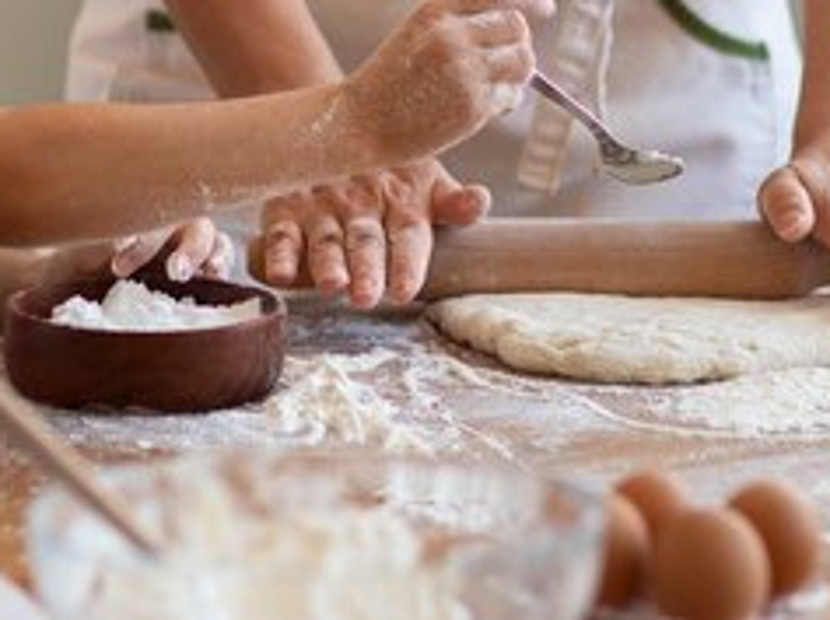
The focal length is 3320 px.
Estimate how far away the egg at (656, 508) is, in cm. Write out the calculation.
Edges: (622, 477), (661, 533)
Physical span ≈ 2.6 cm
Apparent span = √((661 − 622)² + (533 − 477)²) = 68 px
Depth = focal length × physical span ÷ apparent span = 3320 × 2.6 ÷ 68 = 126.9 cm
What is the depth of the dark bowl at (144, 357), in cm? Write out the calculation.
Edges: (1, 342), (286, 341)
Physical span ≈ 13.3 cm
Apparent span = √((286 − 1)² + (342 − 341)²) = 285 px
Depth = focal length × physical span ÷ apparent span = 3320 × 13.3 ÷ 285 = 154.9 cm
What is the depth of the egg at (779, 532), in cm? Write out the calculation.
Edges: (755, 480), (805, 588)
Physical span ≈ 4.6 cm
Apparent span = √((805 − 755)² + (588 − 480)²) = 119 px
Depth = focal length × physical span ÷ apparent span = 3320 × 4.6 ÷ 119 = 128.3 cm
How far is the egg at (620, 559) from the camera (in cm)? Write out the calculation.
Edges: (626, 498), (615, 610)
Physical span ≈ 4.3 cm
Apparent span = √((626 − 615)² + (610 − 498)²) = 113 px
Depth = focal length × physical span ÷ apparent span = 3320 × 4.3 ÷ 113 = 126.3 cm
